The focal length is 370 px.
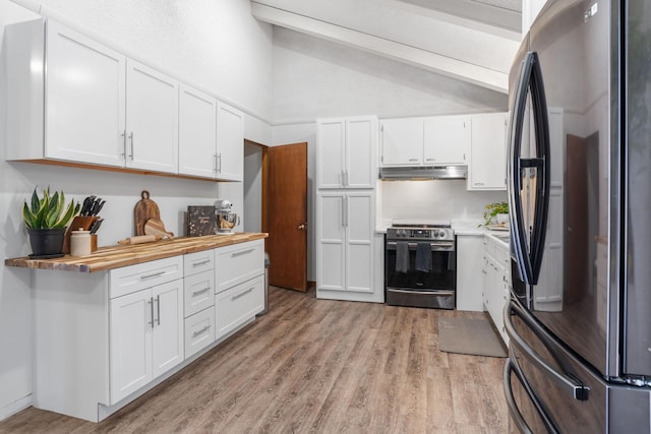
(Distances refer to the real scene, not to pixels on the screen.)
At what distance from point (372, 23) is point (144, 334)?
401 centimetres

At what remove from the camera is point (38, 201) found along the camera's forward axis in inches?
84.7

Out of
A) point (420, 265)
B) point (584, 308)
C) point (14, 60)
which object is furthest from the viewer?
point (420, 265)

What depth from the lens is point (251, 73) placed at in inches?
198

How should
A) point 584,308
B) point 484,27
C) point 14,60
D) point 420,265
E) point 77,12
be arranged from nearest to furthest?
point 584,308 < point 14,60 < point 77,12 < point 484,27 < point 420,265

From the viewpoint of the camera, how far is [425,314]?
4.16 meters

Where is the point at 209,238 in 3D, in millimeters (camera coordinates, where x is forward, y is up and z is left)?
(3418, -199, 1088)

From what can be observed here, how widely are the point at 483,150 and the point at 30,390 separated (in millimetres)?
4794

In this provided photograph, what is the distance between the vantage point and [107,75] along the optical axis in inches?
93.6

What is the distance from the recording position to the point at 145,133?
272cm

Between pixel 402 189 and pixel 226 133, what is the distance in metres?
2.57

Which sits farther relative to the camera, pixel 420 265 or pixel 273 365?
pixel 420 265

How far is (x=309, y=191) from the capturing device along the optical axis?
5645 millimetres

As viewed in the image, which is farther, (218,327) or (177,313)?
(218,327)

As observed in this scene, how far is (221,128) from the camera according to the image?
144 inches

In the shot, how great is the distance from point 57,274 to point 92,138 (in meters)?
0.85

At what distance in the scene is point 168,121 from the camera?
2.94m

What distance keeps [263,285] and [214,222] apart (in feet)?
2.80

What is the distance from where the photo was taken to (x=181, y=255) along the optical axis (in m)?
2.62

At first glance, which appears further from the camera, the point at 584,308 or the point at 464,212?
the point at 464,212

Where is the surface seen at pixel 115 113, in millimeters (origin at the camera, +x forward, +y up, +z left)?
(2447, 694, 1404)

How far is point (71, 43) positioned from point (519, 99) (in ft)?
7.92

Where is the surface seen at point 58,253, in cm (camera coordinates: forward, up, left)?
(216, -22, 157)
